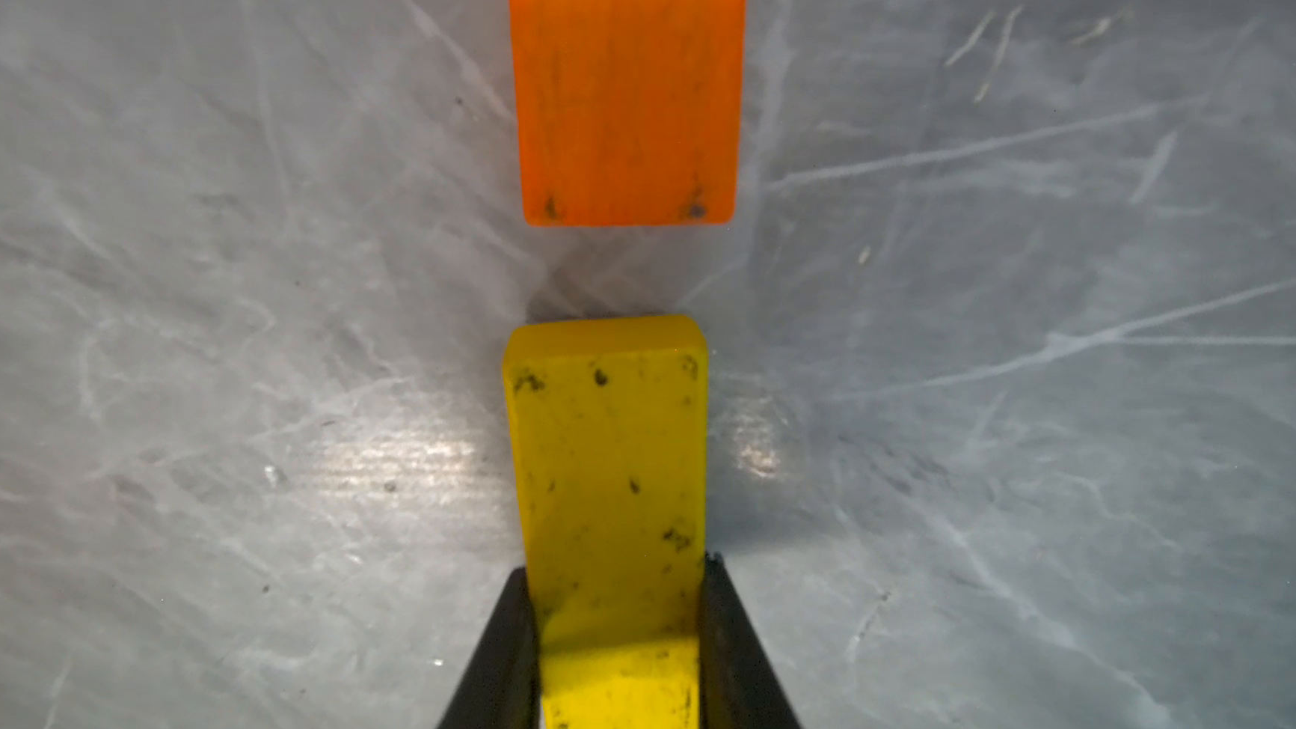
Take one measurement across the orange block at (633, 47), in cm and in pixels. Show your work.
Actual size ≈ 2.9 cm
Edge pixels: (511, 47), (743, 47)
Size in pixels = 743 - 511 = 232 px
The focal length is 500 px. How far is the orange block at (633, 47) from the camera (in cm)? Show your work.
Depth = focal length · actual size / size in pixels = 500 · 2.9 / 232 = 6.2 cm
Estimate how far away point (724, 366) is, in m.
0.091
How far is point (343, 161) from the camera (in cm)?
7.8
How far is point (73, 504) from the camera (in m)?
0.093
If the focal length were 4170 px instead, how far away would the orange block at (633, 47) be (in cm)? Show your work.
Depth = focal length · actual size / size in pixels = 4170 · 2.9 / 232 = 52.1 cm
